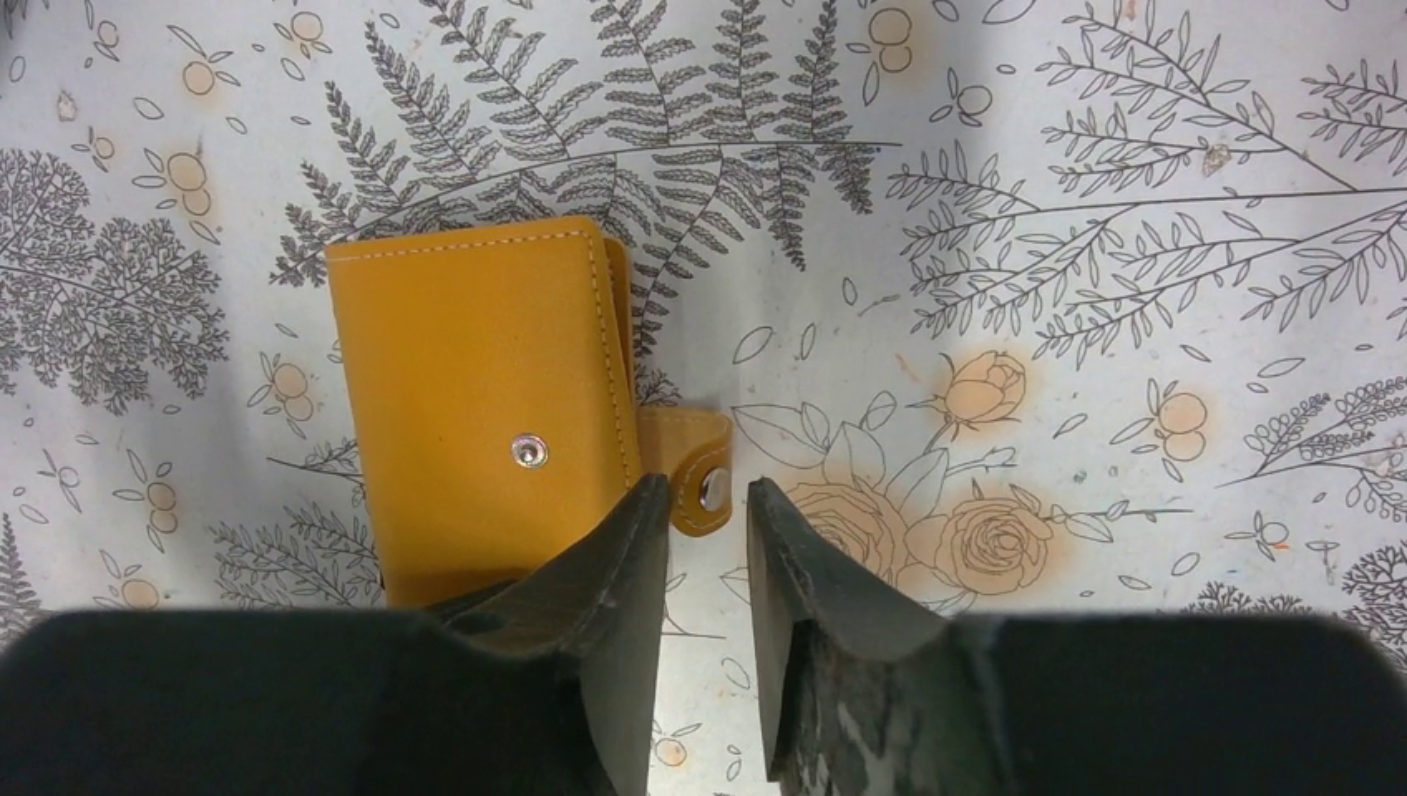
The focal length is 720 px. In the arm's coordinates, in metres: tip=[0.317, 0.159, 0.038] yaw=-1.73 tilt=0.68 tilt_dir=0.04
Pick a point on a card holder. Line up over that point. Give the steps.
Card holder: at (510, 440)
Going straight down, the gripper lands at: (720, 467)
Offset right in the picture ≈ -0.047 m
Offset up in the picture ≈ 0.008 m
Picture right, in the arm's axes = (cos(yaw), sin(yaw)) = (cos(-1.73), sin(-1.73)) = (-0.159, -0.987)
Picture up, in the arm's axes = (-sin(yaw), cos(yaw)) = (0.987, -0.159)
Move = offset right · picture right + offset up · picture up = -0.047 · (-0.159, -0.987) + 0.008 · (0.987, -0.159) = (0.015, 0.045) m
Target = tip + move = (0.317, 0.159) + (0.015, 0.045) = (0.332, 0.204) m
Distance to move = √(0.015² + 0.045²) = 0.047 m
Lined up already (within 0.02 m)? 0.047 ≥ 0.02, so no
